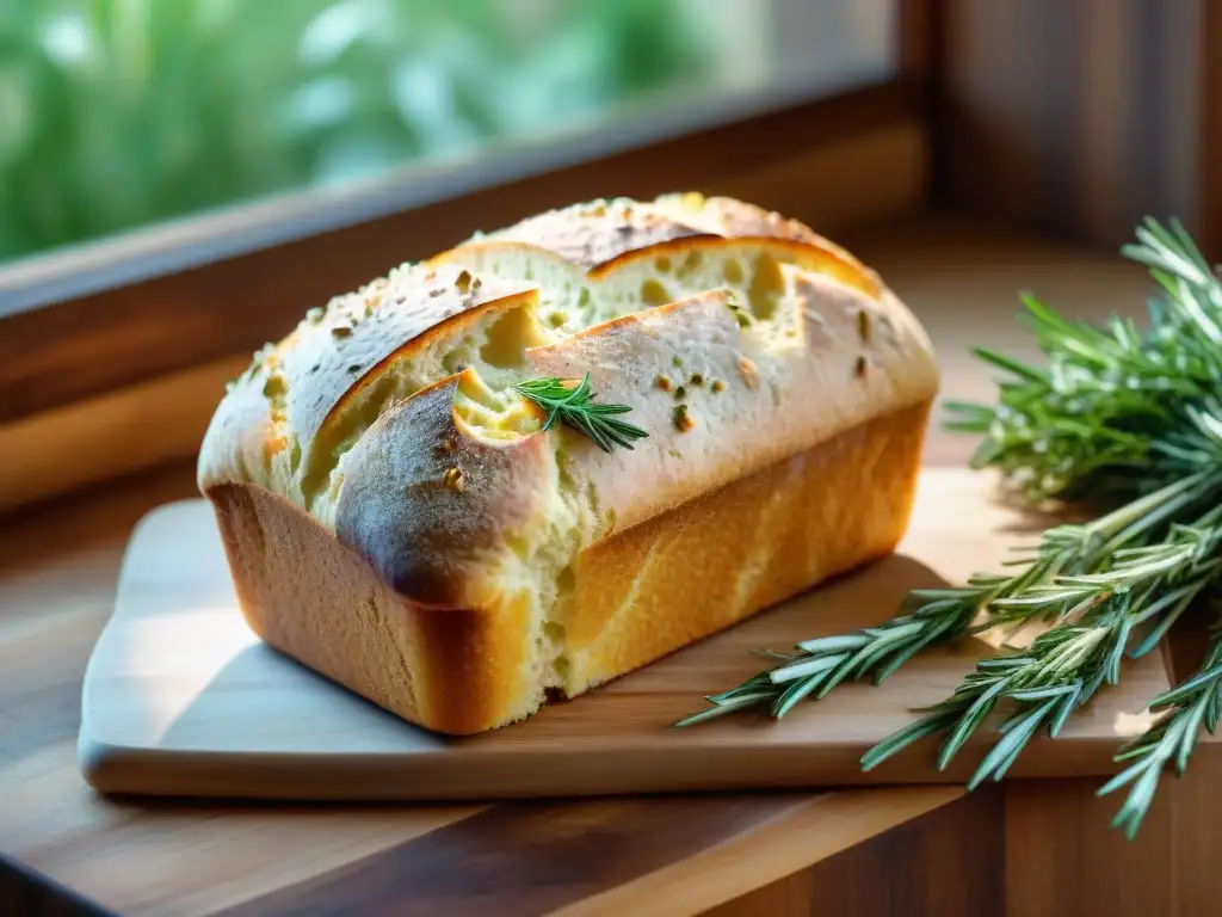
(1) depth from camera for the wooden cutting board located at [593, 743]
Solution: About 0.759 metres.
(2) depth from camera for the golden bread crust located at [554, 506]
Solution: About 0.754 metres.
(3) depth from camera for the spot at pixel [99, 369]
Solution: About 0.978 metres.
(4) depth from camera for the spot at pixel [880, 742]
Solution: About 0.757 metres.
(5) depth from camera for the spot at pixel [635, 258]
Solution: About 0.824 metres.
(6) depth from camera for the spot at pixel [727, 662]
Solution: About 0.808 metres.
